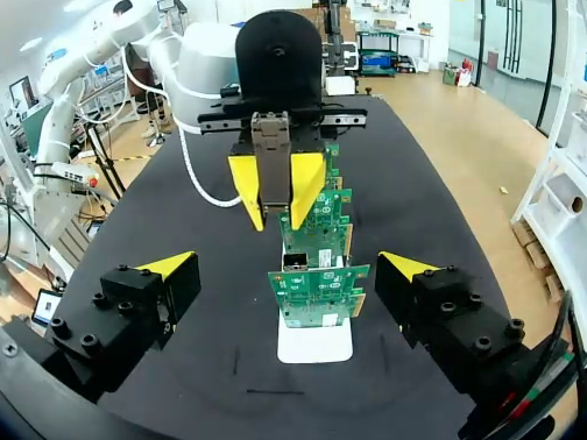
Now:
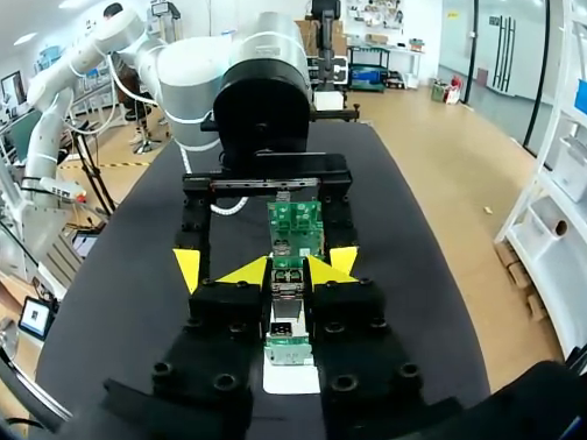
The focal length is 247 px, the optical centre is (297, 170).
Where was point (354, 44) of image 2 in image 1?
[363, 30]
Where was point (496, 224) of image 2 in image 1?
[512, 203]
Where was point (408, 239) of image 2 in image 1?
[427, 198]
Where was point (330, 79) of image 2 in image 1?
[340, 64]
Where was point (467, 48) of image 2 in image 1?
[476, 30]
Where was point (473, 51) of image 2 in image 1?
[482, 34]
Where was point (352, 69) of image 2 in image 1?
[362, 54]
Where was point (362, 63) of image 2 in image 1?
[372, 48]
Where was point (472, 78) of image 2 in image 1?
[482, 61]
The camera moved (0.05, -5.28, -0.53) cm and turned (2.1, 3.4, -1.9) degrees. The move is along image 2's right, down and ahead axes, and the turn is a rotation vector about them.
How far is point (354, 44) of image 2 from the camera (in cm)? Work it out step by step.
Same point in image 1: (363, 30)
Lens distortion: too large to triangulate
Depth ≈ 359.5 cm
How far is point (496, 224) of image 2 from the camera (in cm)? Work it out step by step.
Same point in image 1: (512, 203)
Lens distortion: too large to triangulate
Depth ≈ 125.7 cm
